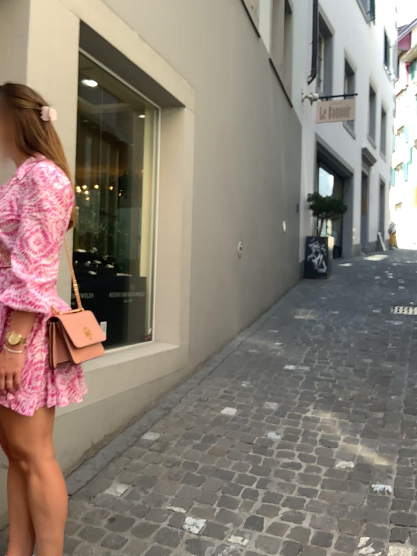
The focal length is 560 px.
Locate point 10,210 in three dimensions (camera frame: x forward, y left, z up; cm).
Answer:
(173, 62, 21)

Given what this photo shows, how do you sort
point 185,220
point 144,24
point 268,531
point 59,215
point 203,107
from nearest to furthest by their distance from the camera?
point 59,215 → point 268,531 → point 144,24 → point 185,220 → point 203,107

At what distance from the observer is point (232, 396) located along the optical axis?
147 inches

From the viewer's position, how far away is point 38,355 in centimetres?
172

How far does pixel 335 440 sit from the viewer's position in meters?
3.09

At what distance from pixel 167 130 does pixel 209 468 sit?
239 centimetres

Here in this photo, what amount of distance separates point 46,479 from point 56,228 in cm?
81

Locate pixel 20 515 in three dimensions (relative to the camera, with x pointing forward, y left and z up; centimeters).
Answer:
(189, 63, -80)

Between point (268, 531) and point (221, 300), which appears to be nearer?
point (268, 531)

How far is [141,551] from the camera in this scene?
84.0 inches

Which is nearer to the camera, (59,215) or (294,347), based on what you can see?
(59,215)

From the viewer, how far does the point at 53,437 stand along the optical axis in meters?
2.67

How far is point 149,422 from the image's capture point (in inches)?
129

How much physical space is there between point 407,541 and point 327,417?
4.04ft

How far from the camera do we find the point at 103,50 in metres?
3.09

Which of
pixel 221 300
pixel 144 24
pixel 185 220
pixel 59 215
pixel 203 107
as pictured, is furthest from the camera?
pixel 221 300

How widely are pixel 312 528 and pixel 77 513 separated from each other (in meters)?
0.97

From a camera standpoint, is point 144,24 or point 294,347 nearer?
point 144,24

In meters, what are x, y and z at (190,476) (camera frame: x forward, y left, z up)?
(2.68, 0.08, -0.95)

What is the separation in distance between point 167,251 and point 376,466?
2004 millimetres

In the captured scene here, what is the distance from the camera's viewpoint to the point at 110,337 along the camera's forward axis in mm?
4282

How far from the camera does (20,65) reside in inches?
90.8

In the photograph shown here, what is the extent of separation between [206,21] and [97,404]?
309 cm
